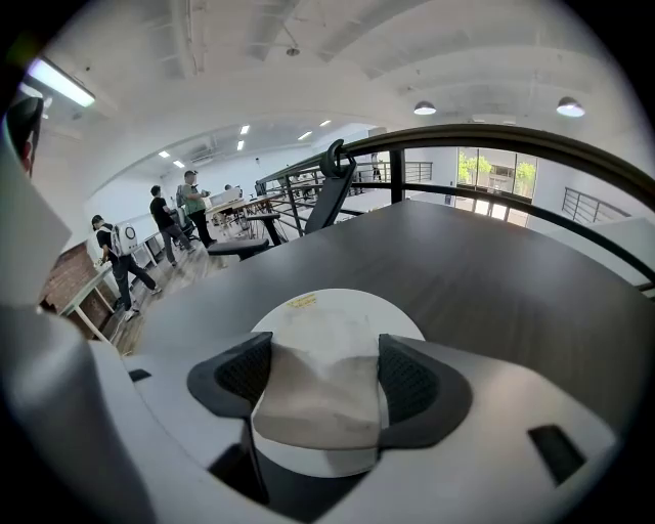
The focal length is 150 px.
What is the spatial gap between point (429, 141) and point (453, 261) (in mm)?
482

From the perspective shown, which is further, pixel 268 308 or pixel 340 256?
pixel 340 256

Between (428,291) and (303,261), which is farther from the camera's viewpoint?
(303,261)

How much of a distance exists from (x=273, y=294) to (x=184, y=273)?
11.331ft

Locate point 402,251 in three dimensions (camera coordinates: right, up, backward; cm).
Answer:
(12.7, 2.0, -24.3)

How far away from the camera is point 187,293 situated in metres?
0.24

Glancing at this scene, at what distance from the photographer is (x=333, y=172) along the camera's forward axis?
2.034 feet

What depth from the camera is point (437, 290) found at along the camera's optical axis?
163 millimetres

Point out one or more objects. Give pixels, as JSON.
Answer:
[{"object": "pale folded tissue pack", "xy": [319, 394]}, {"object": "dark grey table", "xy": [491, 267]}]

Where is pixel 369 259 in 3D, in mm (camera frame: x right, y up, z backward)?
(68, 6, -239)

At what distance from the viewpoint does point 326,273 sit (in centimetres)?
22.6

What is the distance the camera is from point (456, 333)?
115 millimetres

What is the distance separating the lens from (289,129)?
530.8cm

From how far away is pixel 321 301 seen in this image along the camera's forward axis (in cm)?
17.6

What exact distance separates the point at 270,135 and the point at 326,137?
243.0 centimetres

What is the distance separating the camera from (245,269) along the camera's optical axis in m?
0.27

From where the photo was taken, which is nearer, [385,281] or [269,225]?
[385,281]

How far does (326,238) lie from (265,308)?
7.56 inches
